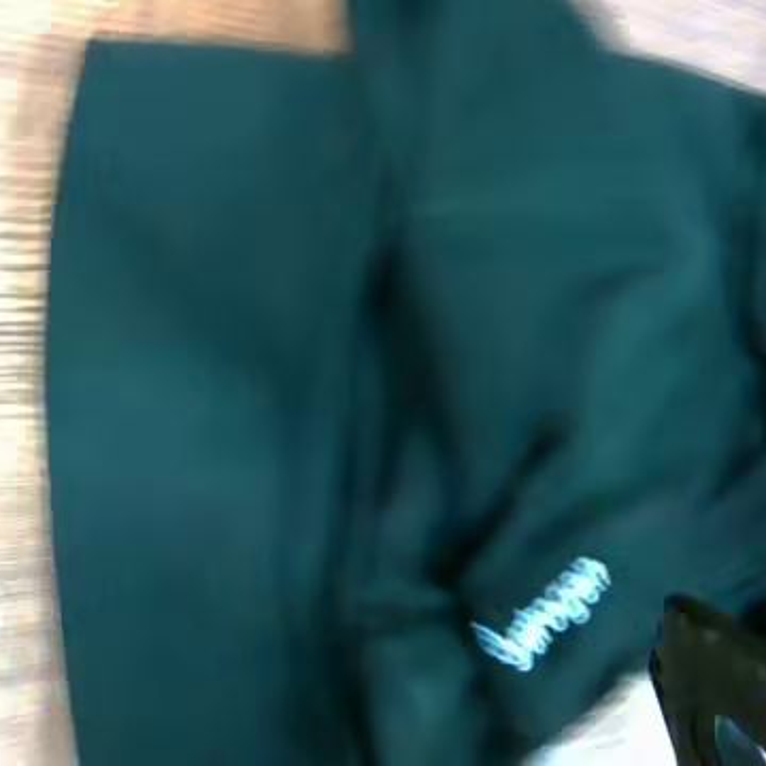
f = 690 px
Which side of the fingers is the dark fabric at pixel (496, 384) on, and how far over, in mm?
Right by 44 mm
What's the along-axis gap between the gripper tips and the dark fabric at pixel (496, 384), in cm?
8.7 cm
